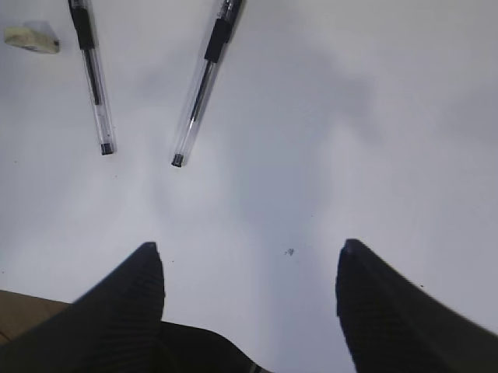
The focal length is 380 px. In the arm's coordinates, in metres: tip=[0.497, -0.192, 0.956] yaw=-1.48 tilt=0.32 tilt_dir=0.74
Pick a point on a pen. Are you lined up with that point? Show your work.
Pen: at (212, 65)
Where the gripper would land: (286, 167)
Error right in the image ≈ -0.056 m
Error up in the image ≈ 0.074 m
Image right, in the arm's axes = (cos(yaw), sin(yaw)) = (cos(-1.48), sin(-1.48)) = (0.091, -0.996)
Image up, in the arm's axes = (-sin(yaw), cos(yaw)) = (0.996, 0.091)
Move = error right × image right + error up × image up = -0.056 × (0.091, -0.996) + 0.074 × (0.996, 0.091) = (0.069, 0.063) m
New position = tip + move = (0.497, -0.192) + (0.069, 0.063) = (0.566, -0.129) m
Length of the move = √(0.069² + 0.063²) = 0.093 m
Lined up (within 0.02 m)? 0.093 ≥ 0.02, so no
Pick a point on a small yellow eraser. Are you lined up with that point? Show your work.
Small yellow eraser: at (25, 38)
Where the gripper would land: (286, 167)
Error right in the image ≈ -0.186 m
Error up in the image ≈ 0.091 m
Image right, in the arm's axes = (cos(yaw), sin(yaw)) = (cos(-1.48), sin(-1.48)) = (0.091, -0.996)
Image up, in the arm's axes = (-sin(yaw), cos(yaw)) = (0.996, 0.091)
Move = error right × image right + error up × image up = -0.186 × (0.091, -0.996) + 0.091 × (0.996, 0.091) = (0.074, 0.194) m
New position = tip + move = (0.497, -0.192) + (0.074, 0.194) = (0.571, 0.002) m
Length of the move = √(0.074² + 0.194²) = 0.208 m
Lined up (within 0.02 m)? 0.208 ≥ 0.02, so no
